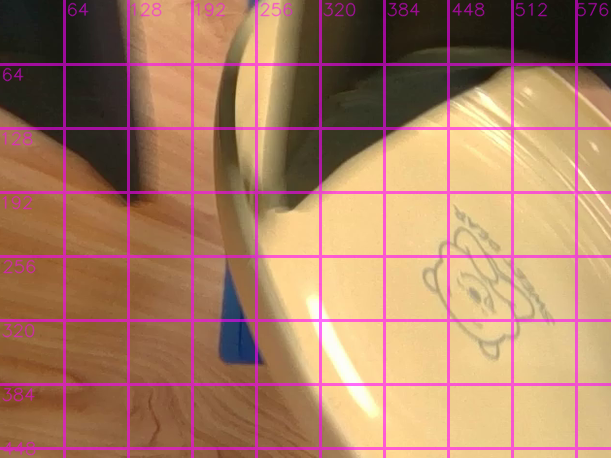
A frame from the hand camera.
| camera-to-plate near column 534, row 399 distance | 17.4 centimetres |
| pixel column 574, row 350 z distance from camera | 19.5 centimetres |
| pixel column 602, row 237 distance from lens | 23.1 centimetres |
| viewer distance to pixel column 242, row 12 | 33.6 centimetres |
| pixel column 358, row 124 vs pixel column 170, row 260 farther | pixel column 170, row 260 |
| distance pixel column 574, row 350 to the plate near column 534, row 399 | 3.0 centimetres |
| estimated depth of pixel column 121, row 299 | 27.8 centimetres |
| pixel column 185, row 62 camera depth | 30.9 centimetres |
